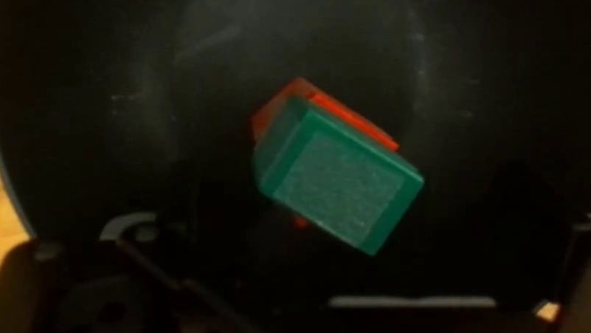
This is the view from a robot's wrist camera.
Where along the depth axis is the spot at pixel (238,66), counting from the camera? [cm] about 19.2 centimetres
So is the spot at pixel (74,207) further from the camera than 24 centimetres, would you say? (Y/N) N
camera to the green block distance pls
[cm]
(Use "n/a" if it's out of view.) about 13.8 centimetres
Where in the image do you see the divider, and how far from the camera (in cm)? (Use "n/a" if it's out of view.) n/a
